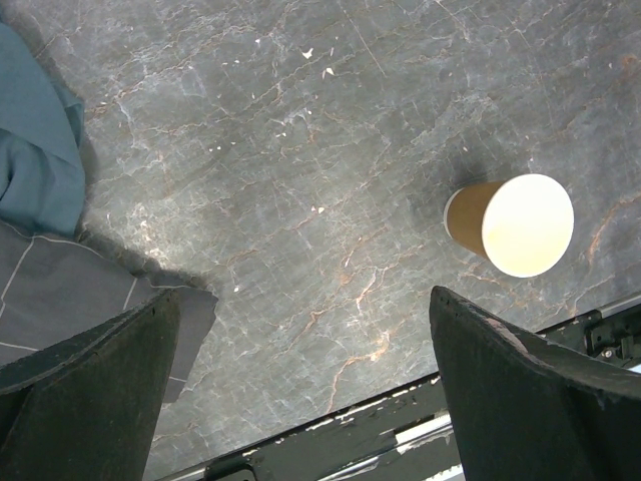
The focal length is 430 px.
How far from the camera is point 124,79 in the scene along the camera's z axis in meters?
0.362

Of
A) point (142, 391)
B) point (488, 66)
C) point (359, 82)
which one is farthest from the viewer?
point (488, 66)

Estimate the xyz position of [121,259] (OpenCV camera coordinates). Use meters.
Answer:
(-0.179, 0.017, 0.383)

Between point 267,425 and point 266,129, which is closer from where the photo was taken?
point 266,129

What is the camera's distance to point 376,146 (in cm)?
42.3

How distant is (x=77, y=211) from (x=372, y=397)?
34.0 centimetres

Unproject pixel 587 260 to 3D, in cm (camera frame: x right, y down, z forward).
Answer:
(30.5, 2.2, 50.1)

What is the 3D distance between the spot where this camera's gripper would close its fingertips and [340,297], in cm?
29.2

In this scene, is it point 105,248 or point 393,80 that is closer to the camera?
point 105,248

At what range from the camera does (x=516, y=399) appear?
8.8 centimetres

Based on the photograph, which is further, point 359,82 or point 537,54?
point 537,54

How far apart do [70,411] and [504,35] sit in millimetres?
488

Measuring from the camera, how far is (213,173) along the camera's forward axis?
391 mm

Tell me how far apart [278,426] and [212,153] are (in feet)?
0.919

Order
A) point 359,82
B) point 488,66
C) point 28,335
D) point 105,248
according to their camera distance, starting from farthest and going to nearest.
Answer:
point 488,66, point 359,82, point 105,248, point 28,335

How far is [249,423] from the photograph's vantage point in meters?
0.436

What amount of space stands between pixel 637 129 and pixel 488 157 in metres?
0.189

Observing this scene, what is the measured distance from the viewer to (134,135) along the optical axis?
0.370 meters

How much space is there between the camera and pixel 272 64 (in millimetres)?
389

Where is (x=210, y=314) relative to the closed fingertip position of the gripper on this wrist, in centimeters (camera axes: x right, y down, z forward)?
(-8.9, 4.4, 22.2)

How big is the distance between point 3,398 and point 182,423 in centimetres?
40.0

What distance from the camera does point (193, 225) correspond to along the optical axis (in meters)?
0.394

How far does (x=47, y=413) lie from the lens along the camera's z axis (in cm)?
7.2

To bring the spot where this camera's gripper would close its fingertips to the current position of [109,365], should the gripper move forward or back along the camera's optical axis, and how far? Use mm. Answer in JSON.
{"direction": "back", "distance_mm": 55}

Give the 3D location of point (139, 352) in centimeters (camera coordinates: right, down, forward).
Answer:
(-4.7, 2.9, 11.0)

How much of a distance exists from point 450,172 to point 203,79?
255 mm

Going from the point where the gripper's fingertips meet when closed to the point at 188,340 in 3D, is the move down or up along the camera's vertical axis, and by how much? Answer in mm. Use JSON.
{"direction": "down", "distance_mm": 67}
